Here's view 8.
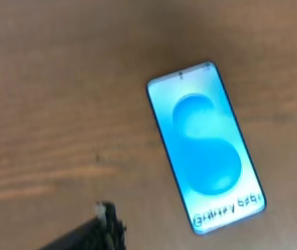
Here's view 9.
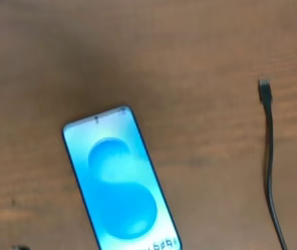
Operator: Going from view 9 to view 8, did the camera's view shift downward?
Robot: yes
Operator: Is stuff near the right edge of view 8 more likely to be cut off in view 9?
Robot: no
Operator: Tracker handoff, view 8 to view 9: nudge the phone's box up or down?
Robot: down
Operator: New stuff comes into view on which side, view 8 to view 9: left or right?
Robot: right
